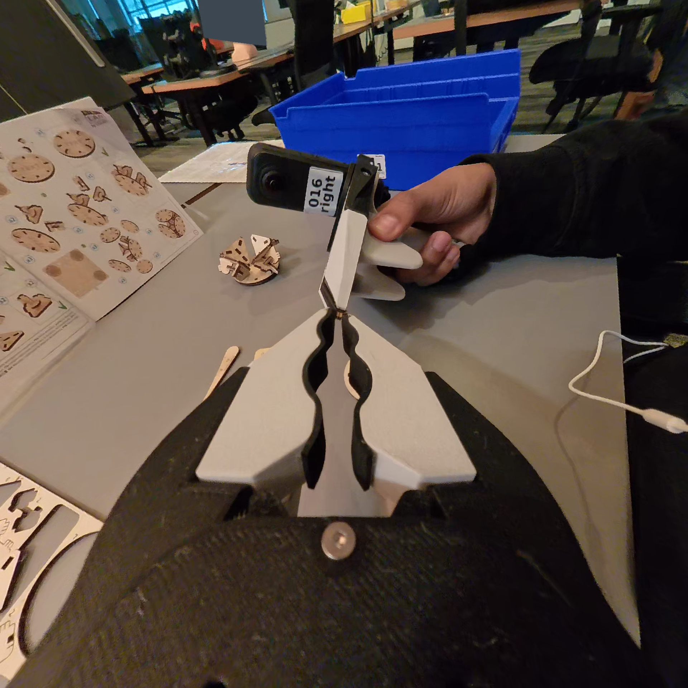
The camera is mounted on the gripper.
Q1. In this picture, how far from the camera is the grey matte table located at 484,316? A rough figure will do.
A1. I'd say 0.24 meters.

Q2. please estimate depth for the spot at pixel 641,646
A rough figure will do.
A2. It's about 0.12 meters away.

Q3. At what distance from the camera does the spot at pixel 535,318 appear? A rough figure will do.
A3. It's roughly 0.23 meters from the lens.

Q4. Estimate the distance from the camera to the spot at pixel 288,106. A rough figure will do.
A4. The depth is 0.42 meters.

